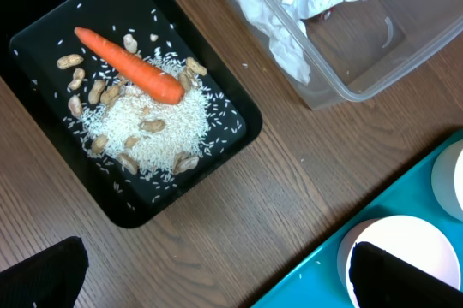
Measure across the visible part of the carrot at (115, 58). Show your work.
Actual size ≈ 13.1 cm
Edge pixels: (77, 36), (181, 98)
Size in the image = sqrt((181 - 77)^2 + (98 - 36)^2) = 121 px
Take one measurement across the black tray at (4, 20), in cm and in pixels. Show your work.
Actual size ≈ 19.3 cm
Edge pixels: (44, 131), (189, 20)
Size in the image = sqrt((189 - 44)^2 + (131 - 20)^2) = 183 px
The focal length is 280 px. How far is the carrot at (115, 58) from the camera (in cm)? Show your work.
Depth = focal length * actual size / size in the image = 280 * 13.1 / 121 = 30.3 cm
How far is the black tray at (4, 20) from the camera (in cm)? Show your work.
Depth = focal length * actual size / size in the image = 280 * 19.3 / 183 = 29.5 cm
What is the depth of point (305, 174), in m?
0.328
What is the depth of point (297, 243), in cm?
32.3
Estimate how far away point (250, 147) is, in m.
0.326
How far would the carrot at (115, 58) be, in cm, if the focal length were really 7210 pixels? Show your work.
Depth = focal length * actual size / size in the image = 7210 * 13.1 / 121 = 780.6 cm
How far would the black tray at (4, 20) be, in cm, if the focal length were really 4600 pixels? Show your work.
Depth = focal length * actual size / size in the image = 4600 * 19.3 / 183 = 485.1 cm
